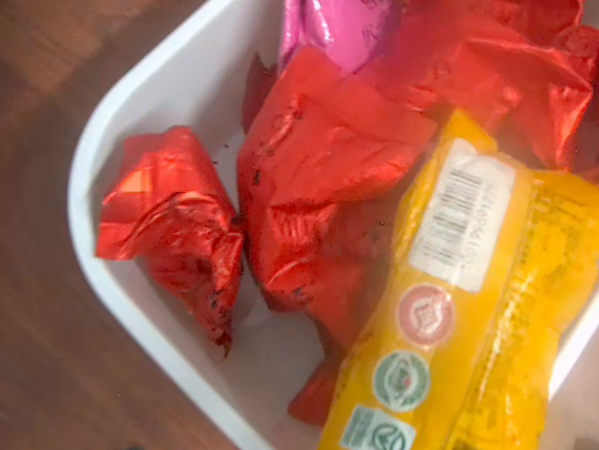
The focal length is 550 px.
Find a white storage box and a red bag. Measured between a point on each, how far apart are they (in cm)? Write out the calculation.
White storage box: at (181, 86), depth ≈ 18.9 cm
Red bag: at (170, 218), depth ≈ 16.9 cm
Gap in the image plane ≈ 4.1 cm
Depth gap = 18.9 - 16.9 = 2.0 cm
Total distance = √(gap in the image plane² + depth gap²) = √(4.1² + 2.0²) = 4.6 cm
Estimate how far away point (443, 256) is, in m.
0.147
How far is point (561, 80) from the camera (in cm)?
17.9
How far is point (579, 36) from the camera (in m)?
0.183
